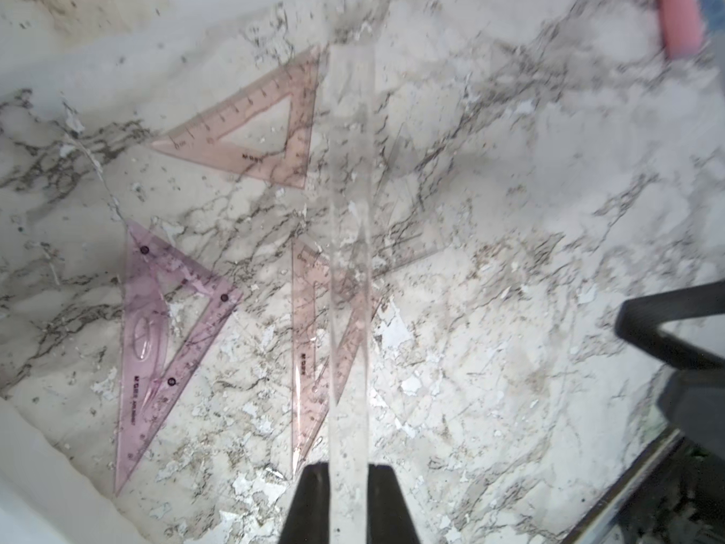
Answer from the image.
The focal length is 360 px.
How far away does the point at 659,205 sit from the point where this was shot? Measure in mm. 377 mm
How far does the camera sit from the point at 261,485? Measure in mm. 208 mm
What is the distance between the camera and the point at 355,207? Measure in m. 0.241 m
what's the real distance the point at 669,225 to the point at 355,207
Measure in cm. 34.5 cm
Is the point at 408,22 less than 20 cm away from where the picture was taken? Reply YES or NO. NO
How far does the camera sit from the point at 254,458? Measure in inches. 8.2 in
